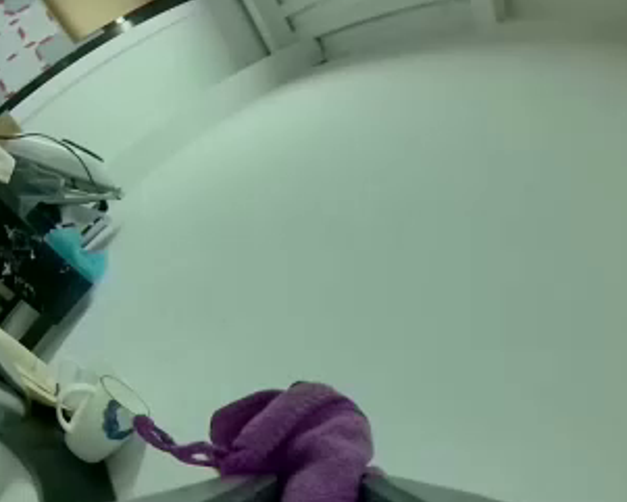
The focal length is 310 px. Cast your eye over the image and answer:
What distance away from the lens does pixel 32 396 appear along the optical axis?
29.2cm

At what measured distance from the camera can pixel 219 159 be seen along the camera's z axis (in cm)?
119.2

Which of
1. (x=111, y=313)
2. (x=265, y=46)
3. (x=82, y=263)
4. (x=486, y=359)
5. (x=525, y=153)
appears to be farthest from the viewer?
(x=265, y=46)

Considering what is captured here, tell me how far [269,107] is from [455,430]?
1.727 meters

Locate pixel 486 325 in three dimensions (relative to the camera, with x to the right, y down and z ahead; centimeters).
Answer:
(15.2, 6.1, 24.8)

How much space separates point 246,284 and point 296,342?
0.164 m

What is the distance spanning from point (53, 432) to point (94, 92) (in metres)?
2.235

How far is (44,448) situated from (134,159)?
6.557 ft

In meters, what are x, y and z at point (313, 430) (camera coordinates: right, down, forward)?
(0.000, 0.063, 0.100)

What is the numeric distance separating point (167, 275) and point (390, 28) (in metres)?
2.218

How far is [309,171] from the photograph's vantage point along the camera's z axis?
2.272 feet

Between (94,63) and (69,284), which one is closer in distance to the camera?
(69,284)

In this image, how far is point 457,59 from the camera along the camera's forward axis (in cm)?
101.1

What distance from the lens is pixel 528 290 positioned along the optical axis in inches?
10.01

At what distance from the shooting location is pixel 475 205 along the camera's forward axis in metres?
0.376

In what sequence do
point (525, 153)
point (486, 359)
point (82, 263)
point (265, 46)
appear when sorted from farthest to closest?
point (265, 46) → point (82, 263) → point (525, 153) → point (486, 359)

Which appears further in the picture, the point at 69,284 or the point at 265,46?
the point at 265,46

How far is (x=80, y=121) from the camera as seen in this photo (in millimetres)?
1736

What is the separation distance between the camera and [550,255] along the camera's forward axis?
0.270m

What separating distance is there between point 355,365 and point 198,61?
2526 millimetres

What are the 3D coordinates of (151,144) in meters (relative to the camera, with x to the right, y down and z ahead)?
(-1.037, -0.713, 1.927)

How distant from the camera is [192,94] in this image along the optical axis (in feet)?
6.927

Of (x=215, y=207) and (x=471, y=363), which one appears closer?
(x=471, y=363)
